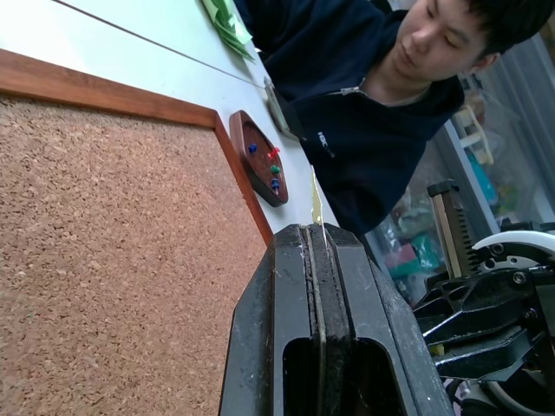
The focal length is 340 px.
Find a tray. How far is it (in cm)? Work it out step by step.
Position in the image: (259, 158)
Edges: (239, 111), (282, 205)
Apparent size = √((282 - 239)² + (205 - 111)²) = 103 px
Real size ≈ 10.9 cm
Depth = focal length · real size / apparent size = 340 · 10.9 / 103 = 36.0 cm
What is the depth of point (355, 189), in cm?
72.7
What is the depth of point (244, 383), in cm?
5.5
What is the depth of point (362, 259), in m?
0.07
